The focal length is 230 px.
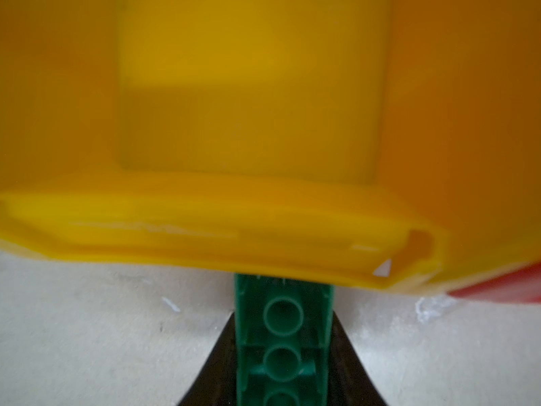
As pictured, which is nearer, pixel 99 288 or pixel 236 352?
pixel 236 352

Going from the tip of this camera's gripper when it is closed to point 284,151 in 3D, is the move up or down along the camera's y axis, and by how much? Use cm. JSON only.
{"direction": "up", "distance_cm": 6.7}

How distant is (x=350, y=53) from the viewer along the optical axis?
3.09 inches

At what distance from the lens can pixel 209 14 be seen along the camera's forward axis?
3.21 inches

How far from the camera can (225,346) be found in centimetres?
7.6

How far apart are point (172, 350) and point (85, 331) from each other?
42 millimetres

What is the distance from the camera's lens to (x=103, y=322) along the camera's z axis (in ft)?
0.357

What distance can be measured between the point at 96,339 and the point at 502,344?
0.584ft

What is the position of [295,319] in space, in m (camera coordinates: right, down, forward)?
(0.008, 0.035, 0.073)

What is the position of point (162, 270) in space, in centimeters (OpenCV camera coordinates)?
(-4.7, 2.7, 10.2)

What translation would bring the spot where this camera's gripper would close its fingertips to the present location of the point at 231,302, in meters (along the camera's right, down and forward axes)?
(-0.020, -0.009, 0.006)

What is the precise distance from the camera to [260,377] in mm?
75

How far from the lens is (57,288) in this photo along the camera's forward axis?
0.109m

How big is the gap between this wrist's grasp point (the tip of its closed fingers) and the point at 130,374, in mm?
76

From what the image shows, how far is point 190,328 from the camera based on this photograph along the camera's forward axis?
0.344 feet

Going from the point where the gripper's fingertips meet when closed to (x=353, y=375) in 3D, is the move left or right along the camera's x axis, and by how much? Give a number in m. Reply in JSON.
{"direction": "right", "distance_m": 0.020}

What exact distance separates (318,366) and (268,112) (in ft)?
0.272

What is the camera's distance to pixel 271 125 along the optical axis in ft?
0.279

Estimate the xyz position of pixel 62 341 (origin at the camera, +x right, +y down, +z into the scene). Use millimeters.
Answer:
(-98, 61, 113)

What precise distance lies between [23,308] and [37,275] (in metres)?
0.018

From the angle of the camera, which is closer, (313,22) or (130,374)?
(313,22)

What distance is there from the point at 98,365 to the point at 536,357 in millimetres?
193

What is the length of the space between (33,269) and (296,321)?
12.1cm

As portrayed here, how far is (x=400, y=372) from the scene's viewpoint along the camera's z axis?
9.8cm

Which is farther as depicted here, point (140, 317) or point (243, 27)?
point (140, 317)
